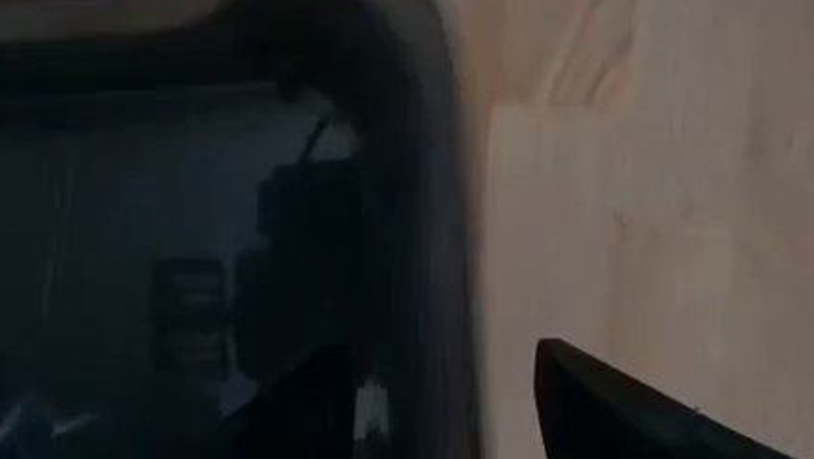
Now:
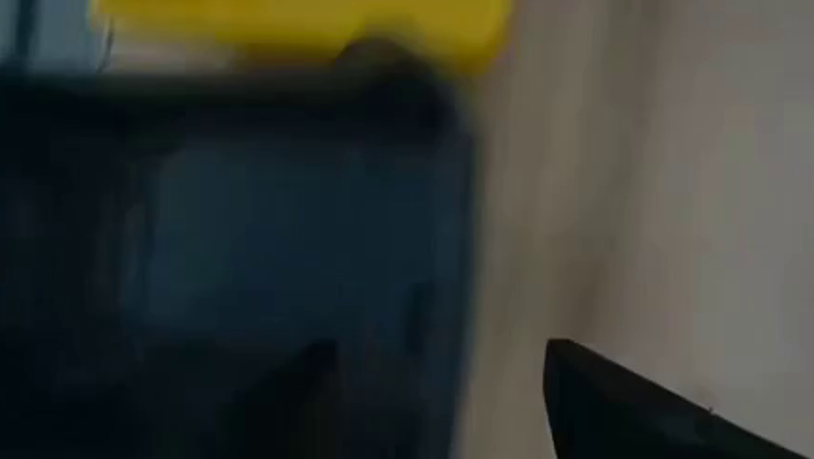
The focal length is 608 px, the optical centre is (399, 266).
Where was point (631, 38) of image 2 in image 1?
out of view
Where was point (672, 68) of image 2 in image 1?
out of view
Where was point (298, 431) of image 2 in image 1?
on the gripper
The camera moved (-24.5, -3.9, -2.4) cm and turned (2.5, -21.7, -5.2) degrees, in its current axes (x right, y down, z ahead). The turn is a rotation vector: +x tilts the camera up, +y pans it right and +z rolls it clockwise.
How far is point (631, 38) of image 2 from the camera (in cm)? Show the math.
Same point in image 1: out of view, so can't triangulate
Depth by eye: about 27.0 cm
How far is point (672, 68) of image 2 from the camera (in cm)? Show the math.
Same point in image 1: out of view, so can't triangulate
Depth by eye: about 26.5 cm
